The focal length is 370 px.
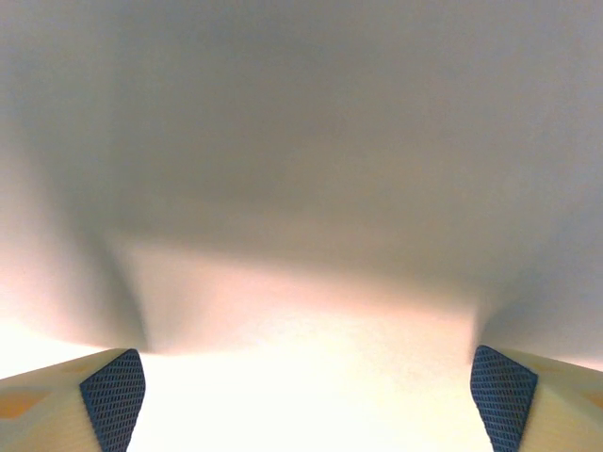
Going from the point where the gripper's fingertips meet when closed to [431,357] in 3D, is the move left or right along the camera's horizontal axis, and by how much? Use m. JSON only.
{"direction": "right", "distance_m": 0.033}

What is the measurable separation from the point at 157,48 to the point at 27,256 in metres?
0.062

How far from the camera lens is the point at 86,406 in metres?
0.071

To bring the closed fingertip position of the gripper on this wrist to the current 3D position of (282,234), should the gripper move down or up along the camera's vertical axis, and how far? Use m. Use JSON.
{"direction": "up", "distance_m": 0.033}

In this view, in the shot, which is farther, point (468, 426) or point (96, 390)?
point (468, 426)

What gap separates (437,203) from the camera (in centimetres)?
8.4

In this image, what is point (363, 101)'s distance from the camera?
7.6 centimetres

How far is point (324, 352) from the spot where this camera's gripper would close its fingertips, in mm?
8

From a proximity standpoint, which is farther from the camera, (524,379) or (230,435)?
(230,435)

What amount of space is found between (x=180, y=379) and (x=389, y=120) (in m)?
0.089

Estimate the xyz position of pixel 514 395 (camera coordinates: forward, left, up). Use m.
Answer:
(0.076, -0.044, -0.034)

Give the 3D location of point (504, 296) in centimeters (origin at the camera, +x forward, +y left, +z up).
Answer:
(9.2, -5.0, -1.7)

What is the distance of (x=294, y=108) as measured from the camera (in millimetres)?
78

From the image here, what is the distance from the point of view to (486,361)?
0.284ft

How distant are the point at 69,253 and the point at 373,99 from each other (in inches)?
3.23

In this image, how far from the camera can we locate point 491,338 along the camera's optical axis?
0.096 metres

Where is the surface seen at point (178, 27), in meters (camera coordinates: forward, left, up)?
(0.073, 0.025, 0.040)

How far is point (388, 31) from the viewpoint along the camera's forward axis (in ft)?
0.235

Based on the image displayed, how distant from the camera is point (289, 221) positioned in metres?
0.087

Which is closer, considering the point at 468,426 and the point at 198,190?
the point at 198,190

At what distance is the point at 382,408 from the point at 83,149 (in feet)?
0.339

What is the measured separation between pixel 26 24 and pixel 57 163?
0.092ft

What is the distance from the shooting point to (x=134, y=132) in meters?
0.081

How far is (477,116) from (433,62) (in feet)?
0.048

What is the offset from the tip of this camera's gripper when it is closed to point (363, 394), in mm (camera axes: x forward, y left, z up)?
(12, -16, -12)
